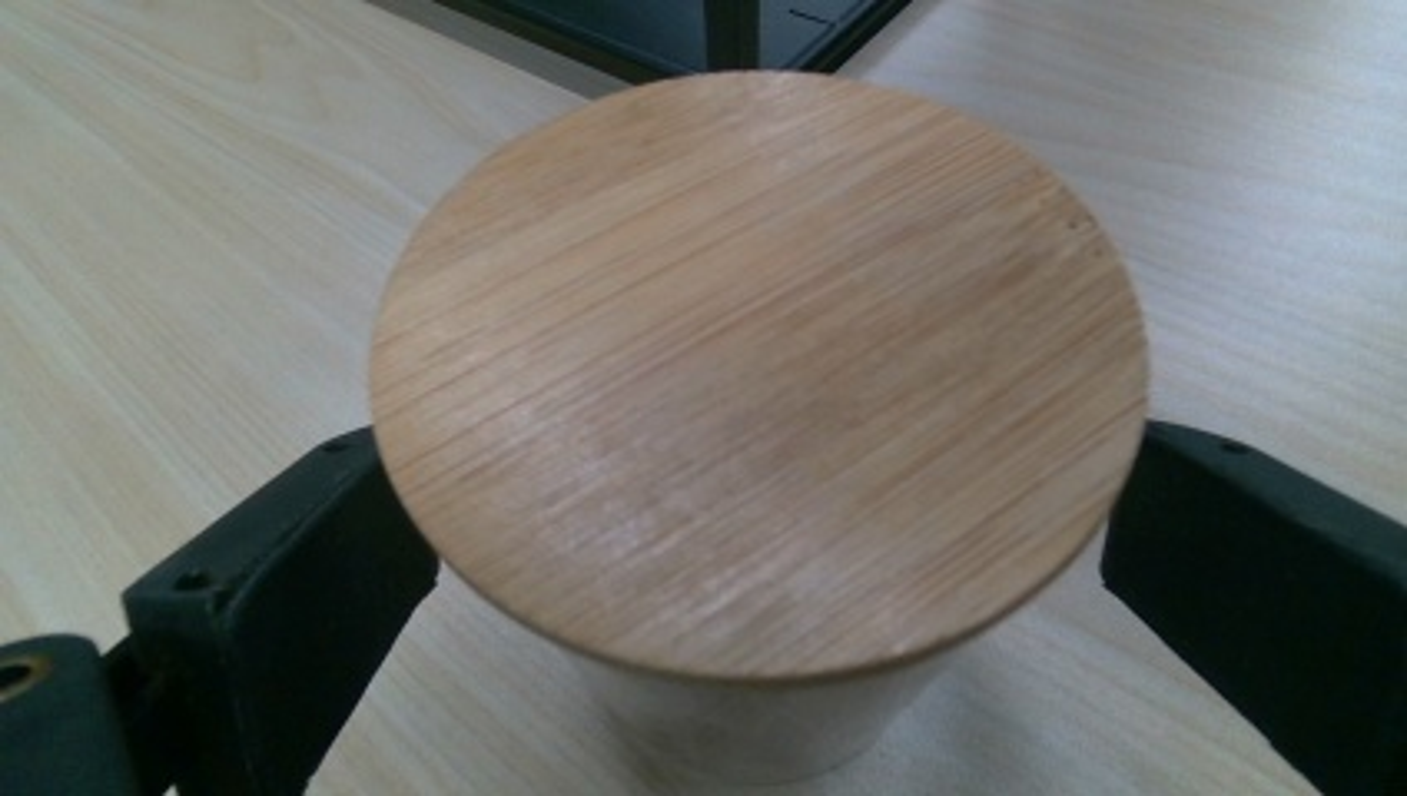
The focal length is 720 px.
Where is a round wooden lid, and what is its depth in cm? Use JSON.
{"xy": [758, 356], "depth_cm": 6.0}
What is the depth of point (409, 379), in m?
0.061
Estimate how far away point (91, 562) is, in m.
0.147
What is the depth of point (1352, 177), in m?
0.188
